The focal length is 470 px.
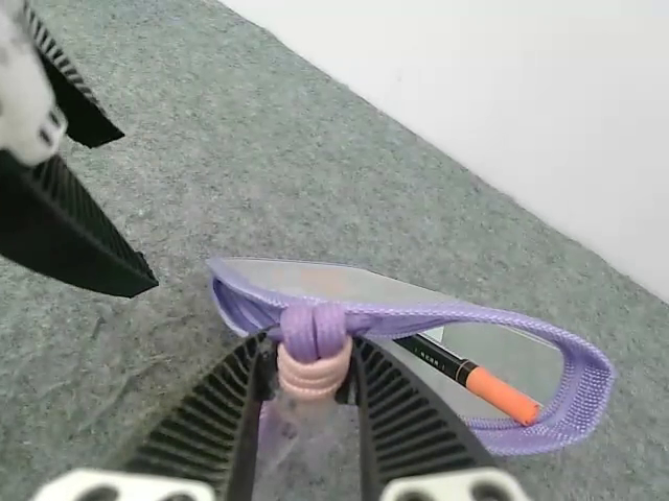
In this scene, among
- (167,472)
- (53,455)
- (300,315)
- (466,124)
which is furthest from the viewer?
(466,124)

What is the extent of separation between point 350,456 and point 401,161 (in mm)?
290

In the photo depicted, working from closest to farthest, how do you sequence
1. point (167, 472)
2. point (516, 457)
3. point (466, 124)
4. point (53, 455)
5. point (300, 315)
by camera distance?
point (167, 472) < point (300, 315) < point (53, 455) < point (516, 457) < point (466, 124)

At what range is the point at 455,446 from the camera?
0.084m

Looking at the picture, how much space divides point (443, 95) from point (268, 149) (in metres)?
0.189

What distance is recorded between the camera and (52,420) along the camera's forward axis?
0.822 feet

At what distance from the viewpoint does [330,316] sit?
0.387ft

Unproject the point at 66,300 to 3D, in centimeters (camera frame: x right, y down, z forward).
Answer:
(-16.9, 3.0, 28.8)

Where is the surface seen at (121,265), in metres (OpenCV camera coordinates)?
(-0.070, 0.005, 0.149)

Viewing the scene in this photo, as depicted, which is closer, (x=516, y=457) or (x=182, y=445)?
(x=182, y=445)

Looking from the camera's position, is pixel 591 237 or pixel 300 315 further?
pixel 591 237

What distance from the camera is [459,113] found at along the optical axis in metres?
0.480

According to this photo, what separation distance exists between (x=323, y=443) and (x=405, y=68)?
1.204 ft

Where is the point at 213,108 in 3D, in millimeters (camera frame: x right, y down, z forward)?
(-119, -131, 430)

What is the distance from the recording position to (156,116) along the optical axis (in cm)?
40.0

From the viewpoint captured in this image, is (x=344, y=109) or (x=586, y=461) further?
(x=344, y=109)

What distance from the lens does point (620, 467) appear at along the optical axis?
347mm

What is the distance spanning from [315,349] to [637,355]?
0.411 m

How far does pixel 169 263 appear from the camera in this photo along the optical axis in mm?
325

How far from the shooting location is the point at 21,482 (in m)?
0.230

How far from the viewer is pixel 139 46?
44.5 cm

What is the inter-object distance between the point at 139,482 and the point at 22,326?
0.832 feet

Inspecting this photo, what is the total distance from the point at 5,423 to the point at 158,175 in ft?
0.638
